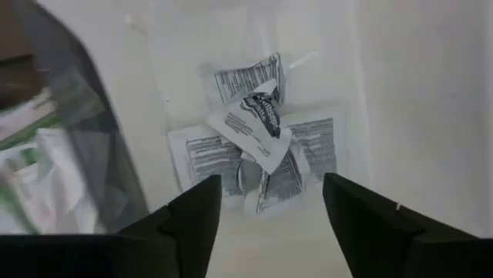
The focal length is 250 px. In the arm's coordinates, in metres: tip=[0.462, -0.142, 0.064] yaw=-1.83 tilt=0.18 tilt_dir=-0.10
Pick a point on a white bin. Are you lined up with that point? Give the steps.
White bin: at (387, 56)
Spot straight below the gripper: (266, 159)
Gap right in the image ≈ 0.072 m
Gap up in the image ≈ 0.060 m
Image right, in the arm's axes = (cos(yaw), sin(yaw)) = (cos(-1.83), sin(-1.83)) = (-0.256, -0.967)
Image up, in the arm's axes = (-sin(yaw), cos(yaw)) = (0.967, -0.256)
Move = gap right × image right + gap up × image up = 0.072 × (-0.256, -0.967) + 0.060 × (0.967, -0.256) = (0.040, -0.085) m
Target = tip + move = (0.462, -0.142) + (0.040, -0.085) = (0.502, -0.227) m
Distance to move = √(0.040² + (-0.085)²) = 0.094 m
Lined up (within 0.02 m)? 0.094 ≥ 0.02, so no
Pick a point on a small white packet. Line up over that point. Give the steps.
Small white packet: at (245, 120)
Spot straight below the gripper: (266, 159)
Gap right in the image ≈ -0.012 m
Gap up in the image ≈ 0.023 m
Image right, in the arm's axes = (cos(yaw), sin(yaw)) = (cos(-1.83), sin(-1.83)) = (-0.256, -0.967)
Image up, in the arm's axes = (-sin(yaw), cos(yaw)) = (0.967, -0.256)
Move = gap right × image right + gap up × image up = -0.012 × (-0.256, -0.967) + 0.023 × (0.967, -0.256) = (0.025, 0.006) m
Target = tip + move = (0.462, -0.142) + (0.025, 0.006) = (0.487, -0.136) m
Distance to move = √(0.025² + 0.006²) = 0.026 m
Lined up already (within 0.02 m)? 0.026 ≥ 0.02, so no
